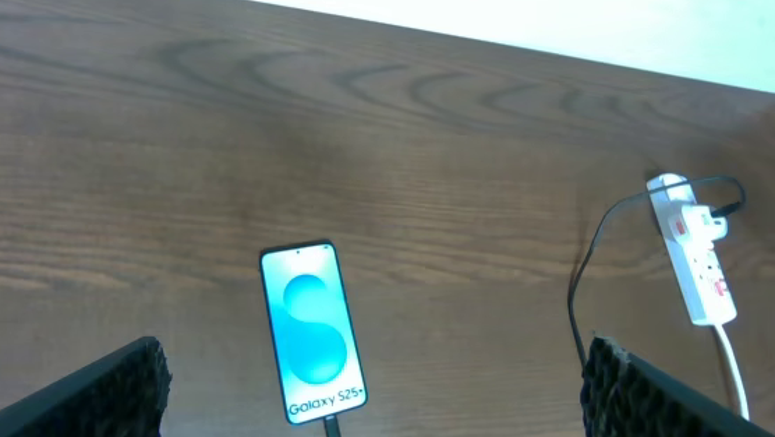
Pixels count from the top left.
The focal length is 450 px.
Q: How far is the phone at (314, 338) from my fingertips? Tell me briefly.
A: Measured from the fingertips, the phone at (314, 338) is 34.5 cm away.
